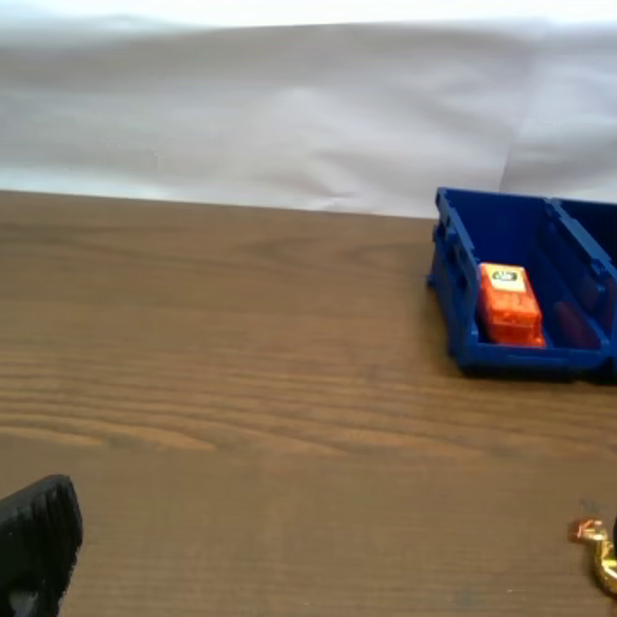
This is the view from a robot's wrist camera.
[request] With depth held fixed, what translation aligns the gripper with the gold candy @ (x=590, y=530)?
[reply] Right by 12.3 centimeters; down by 15.7 centimeters.
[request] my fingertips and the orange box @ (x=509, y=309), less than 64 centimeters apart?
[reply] Yes.
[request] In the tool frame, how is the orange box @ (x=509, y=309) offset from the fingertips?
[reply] Right by 10.4 centimeters; down by 10.1 centimeters; forward by 28.8 centimeters.
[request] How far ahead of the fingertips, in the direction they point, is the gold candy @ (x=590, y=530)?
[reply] About 14.3 centimeters.
